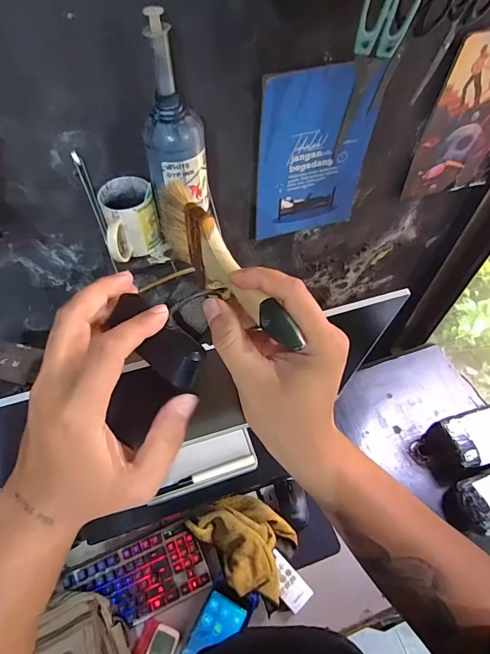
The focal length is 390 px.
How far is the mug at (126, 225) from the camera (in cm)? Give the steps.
Edges: (120, 176), (138, 258)
Actual size parallel to the image plane ≈ 13.1 cm
Apparent size = √((138 − 120)² + (258 − 176)²) = 84 px
Distance = focal length × actual size / apparent size = 390 × 13.1 / 84 = 60.8 cm
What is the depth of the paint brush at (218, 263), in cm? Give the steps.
Edges: (165, 185), (295, 351)
Actual size parallel to the image plane ≈ 16.2 cm
Apparent size = √((295 − 165)² + (351 − 185)²) = 211 px
Distance = focal length × actual size / apparent size = 390 × 16.2 / 211 = 29.9 cm
